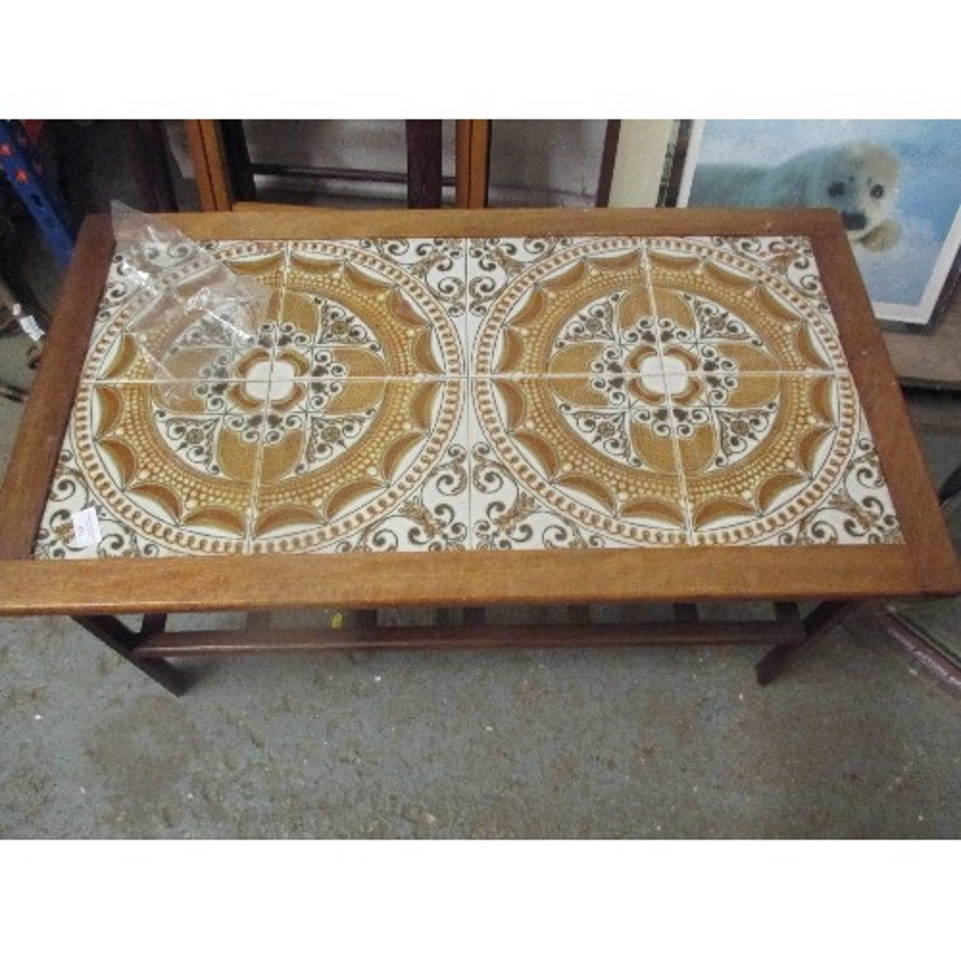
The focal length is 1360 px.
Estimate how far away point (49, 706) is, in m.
1.624
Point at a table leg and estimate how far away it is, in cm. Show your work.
Pixel: (129, 646)
Endpoints: (73, 617), (185, 685)
Span in the image = sqrt((185 - 73)**2 + (685 - 617)**2) = 131 px
Real span ~ 13.8 cm
Depth = focal length * real span / span in the image = 1360 * 13.8 / 131 = 143.3 cm
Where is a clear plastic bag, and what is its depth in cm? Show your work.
Pixel: (183, 296)
Endpoints: (114, 200), (221, 350)
Span in the image = sqrt((221 - 114)**2 + (350 - 200)**2) = 184 px
Real span ~ 19.6 cm
Depth = focal length * real span / span in the image = 1360 * 19.6 / 184 = 144.9 cm
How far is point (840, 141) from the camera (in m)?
1.733
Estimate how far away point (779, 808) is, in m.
1.570
